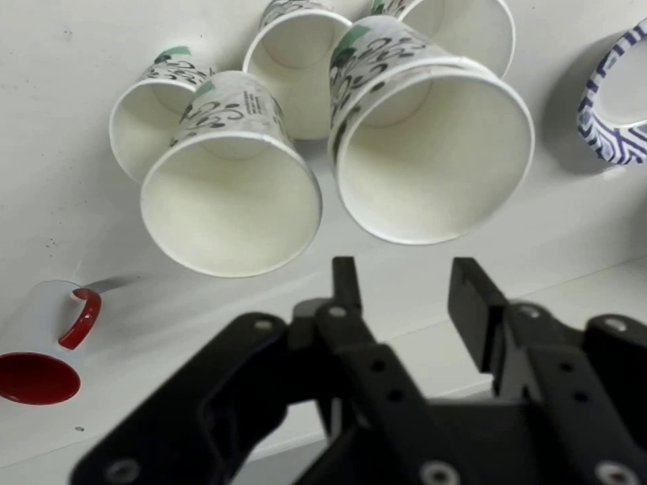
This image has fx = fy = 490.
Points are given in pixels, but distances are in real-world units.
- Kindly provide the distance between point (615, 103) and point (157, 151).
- About 0.433 m apart.
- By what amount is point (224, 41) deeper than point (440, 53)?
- Point (224, 41) is 0.184 m farther back.
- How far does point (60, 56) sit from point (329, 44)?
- It's about 0.219 m.
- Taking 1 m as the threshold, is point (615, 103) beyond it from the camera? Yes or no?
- No
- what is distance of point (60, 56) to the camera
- The depth is 0.396 m.
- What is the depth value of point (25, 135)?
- I'd say 0.434 m.
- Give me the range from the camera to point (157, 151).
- 0.381 m or so.
